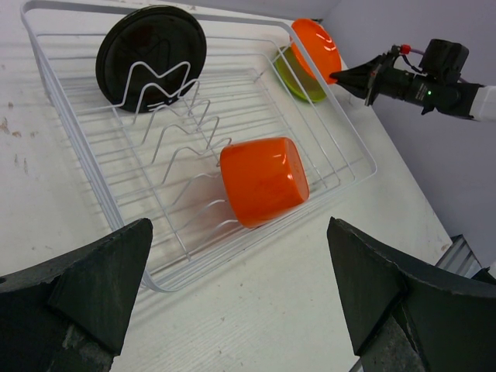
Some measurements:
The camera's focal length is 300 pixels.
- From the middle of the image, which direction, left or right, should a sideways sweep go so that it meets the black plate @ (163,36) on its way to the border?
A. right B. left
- B. left
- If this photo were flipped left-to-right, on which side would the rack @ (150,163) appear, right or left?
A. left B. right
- B. right
